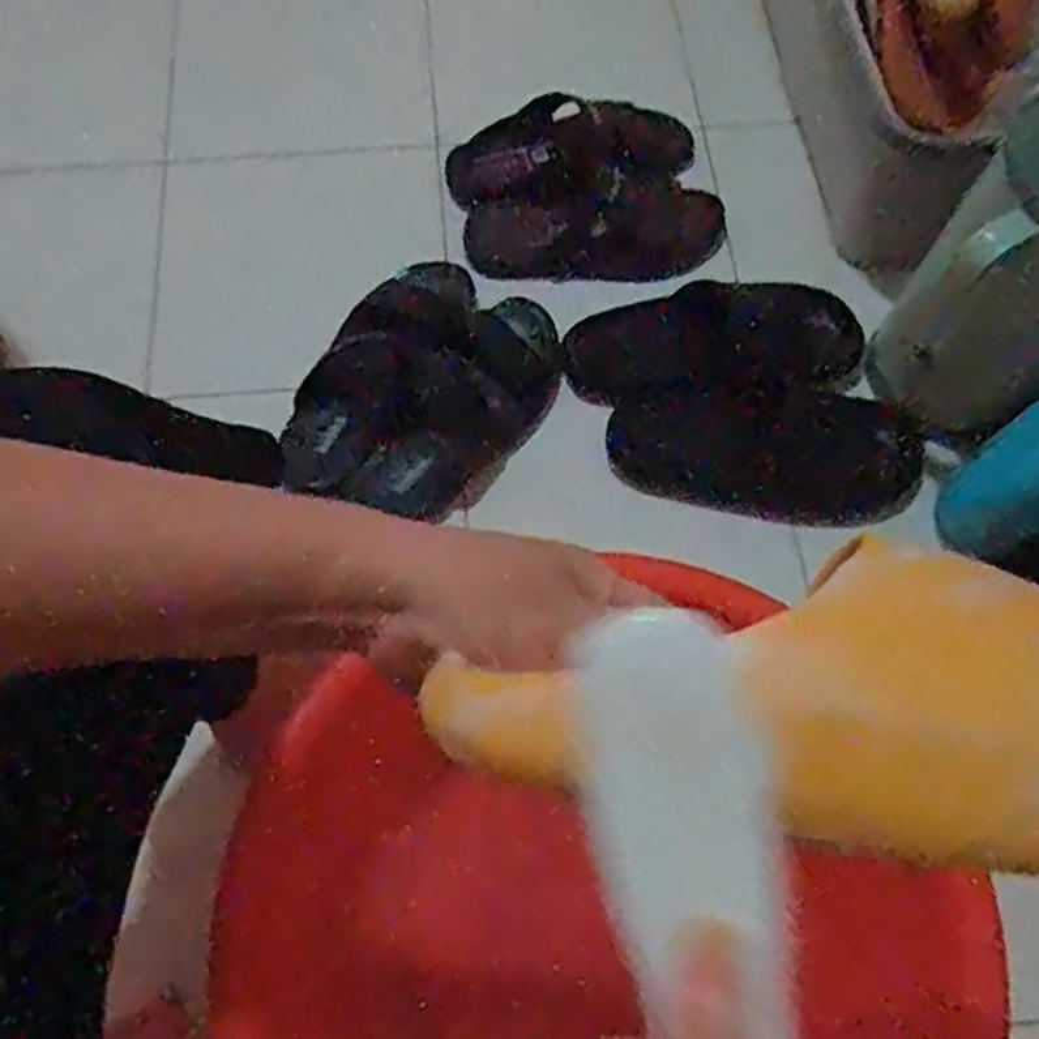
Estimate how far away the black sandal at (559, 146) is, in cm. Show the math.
Opposite edges: (444, 171), (691, 132)
Physical span ≈ 26.8 cm
Span in the image = √((691 - 444)² + (171 - 132)²) = 250 px
Focal length ≈ 890 px
Depth = focal length · physical span / span in the image = 890 · 26.8 / 250 = 95.4 cm
